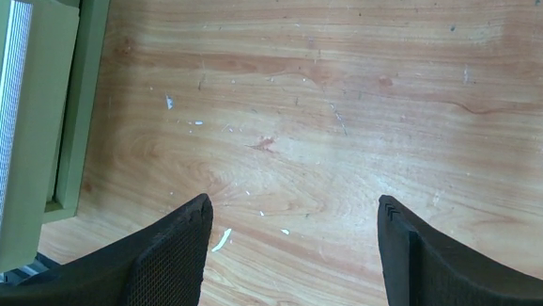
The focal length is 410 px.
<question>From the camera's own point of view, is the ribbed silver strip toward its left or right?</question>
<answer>left</answer>
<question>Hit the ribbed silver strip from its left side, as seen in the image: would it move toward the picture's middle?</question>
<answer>yes</answer>
